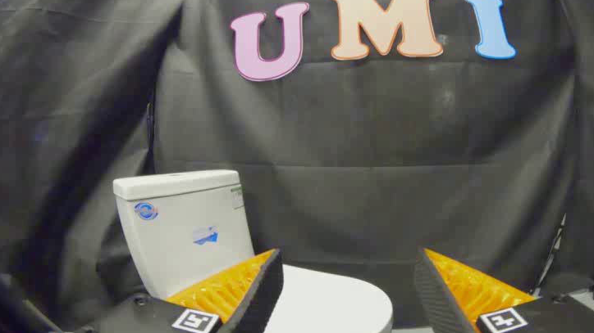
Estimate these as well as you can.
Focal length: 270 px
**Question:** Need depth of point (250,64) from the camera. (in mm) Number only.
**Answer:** 854

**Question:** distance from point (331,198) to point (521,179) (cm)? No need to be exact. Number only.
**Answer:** 64

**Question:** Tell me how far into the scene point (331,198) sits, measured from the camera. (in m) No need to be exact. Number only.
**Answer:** 0.84

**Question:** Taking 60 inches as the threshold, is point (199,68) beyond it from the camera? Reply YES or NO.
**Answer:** NO

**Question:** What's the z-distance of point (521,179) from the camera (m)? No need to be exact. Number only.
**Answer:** 0.64

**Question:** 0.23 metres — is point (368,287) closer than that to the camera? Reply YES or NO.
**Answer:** NO

